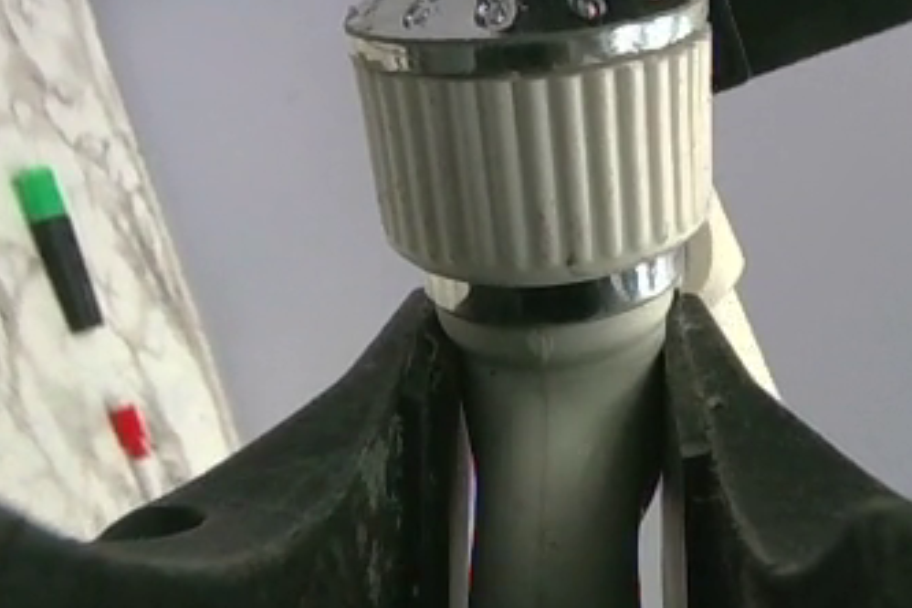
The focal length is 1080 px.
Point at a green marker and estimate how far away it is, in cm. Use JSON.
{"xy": [36, 184], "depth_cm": 65.7}
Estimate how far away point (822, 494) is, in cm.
7.8
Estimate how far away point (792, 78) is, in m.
0.751
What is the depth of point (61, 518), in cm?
57.7
